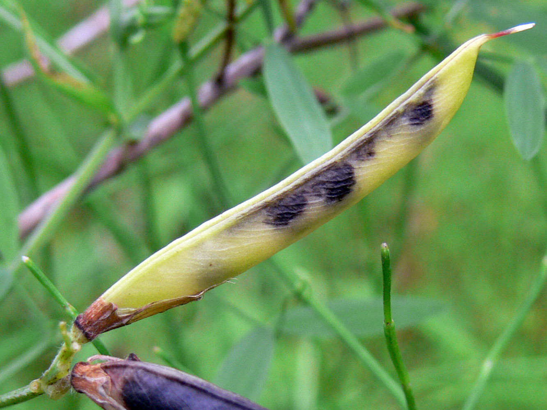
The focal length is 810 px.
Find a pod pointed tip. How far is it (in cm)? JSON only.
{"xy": [512, 30], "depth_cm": 6.0}
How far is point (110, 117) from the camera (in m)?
0.085
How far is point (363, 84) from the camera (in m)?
0.091
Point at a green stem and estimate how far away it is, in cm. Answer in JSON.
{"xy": [202, 130], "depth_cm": 8.1}
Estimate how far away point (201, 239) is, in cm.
5.7
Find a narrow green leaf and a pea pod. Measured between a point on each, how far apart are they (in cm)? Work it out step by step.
Narrow green leaf: pixel (360, 316), depth ≈ 8.9 cm
Pea pod: pixel (289, 201), depth ≈ 5.8 cm
Difference in the image plane ≈ 1.5 cm
Depth difference = 8.9 - 5.8 = 3.1 cm
Total distance = √(difference in the image plane² + depth difference²) = √(1.5² + 3.1²) = 3.4 cm
